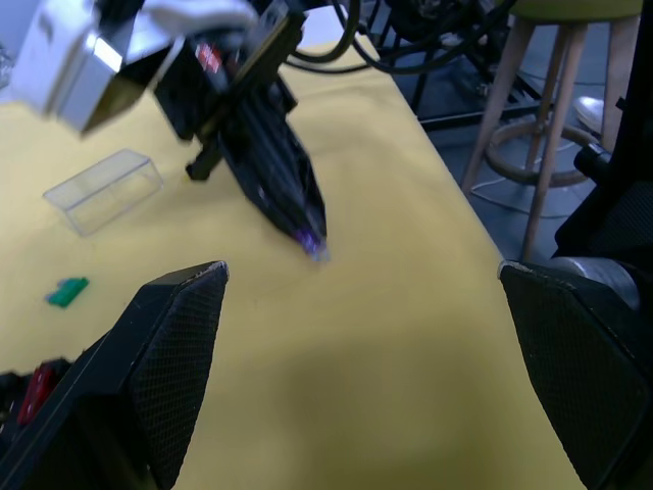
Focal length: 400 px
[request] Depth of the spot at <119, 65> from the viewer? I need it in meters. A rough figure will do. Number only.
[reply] 0.13
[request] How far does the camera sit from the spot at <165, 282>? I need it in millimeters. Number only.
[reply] 79
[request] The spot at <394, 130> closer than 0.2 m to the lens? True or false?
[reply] false
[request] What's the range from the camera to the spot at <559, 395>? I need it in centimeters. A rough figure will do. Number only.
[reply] 8
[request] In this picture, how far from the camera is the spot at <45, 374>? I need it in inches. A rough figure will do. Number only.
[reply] 5
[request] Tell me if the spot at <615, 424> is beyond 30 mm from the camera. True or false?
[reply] true
